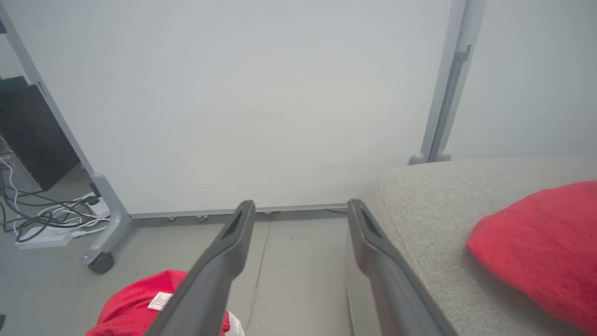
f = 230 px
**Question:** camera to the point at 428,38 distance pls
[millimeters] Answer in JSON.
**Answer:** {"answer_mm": 482}

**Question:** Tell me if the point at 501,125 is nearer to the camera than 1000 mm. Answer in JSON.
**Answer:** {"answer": true}

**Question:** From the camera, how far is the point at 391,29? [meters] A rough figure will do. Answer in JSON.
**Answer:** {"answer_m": 0.47}

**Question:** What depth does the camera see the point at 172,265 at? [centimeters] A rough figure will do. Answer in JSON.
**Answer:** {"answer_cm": 64}

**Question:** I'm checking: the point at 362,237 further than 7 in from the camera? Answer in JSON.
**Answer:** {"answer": false}

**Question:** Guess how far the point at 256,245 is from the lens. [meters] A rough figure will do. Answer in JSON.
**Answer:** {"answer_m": 0.67}

